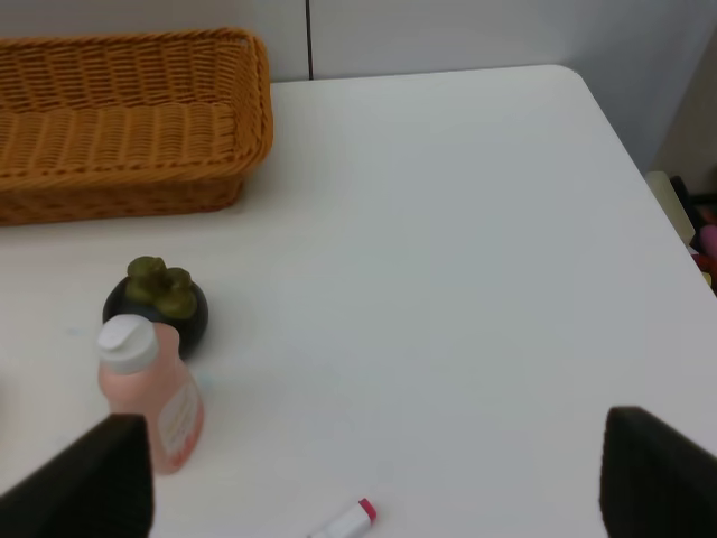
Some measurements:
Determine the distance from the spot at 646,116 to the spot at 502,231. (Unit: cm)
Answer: 31.5 centimeters
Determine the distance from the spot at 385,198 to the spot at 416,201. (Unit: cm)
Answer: 2.4 centimeters
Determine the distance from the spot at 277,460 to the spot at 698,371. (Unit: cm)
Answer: 27.1 centimeters
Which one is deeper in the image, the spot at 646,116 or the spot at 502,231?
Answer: The spot at 646,116
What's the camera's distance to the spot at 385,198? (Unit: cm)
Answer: 54.6 centimeters
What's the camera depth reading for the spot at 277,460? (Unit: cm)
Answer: 39.8 centimeters
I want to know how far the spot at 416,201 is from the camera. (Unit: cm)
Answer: 54.3 centimeters
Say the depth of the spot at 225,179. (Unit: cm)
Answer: 48.0 centimeters
